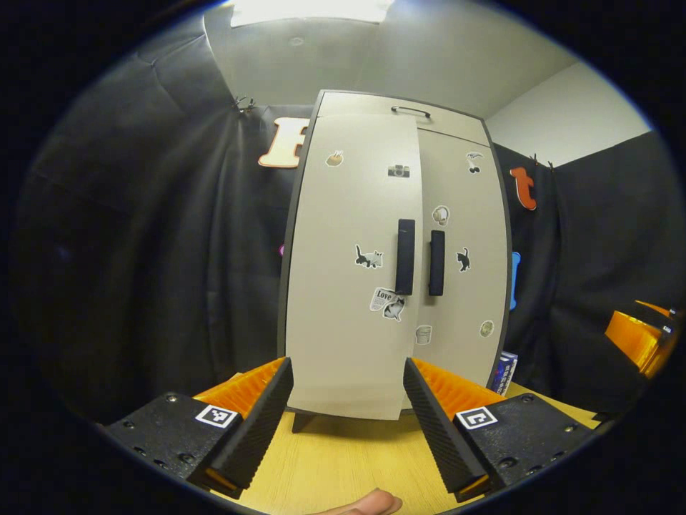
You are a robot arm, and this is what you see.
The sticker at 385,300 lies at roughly 391 mm from the camera.
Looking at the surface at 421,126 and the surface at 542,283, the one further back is the surface at 542,283.
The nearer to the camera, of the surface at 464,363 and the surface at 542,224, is the surface at 464,363.
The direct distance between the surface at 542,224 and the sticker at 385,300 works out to 980 mm.
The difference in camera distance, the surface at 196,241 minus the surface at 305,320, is 260 mm.
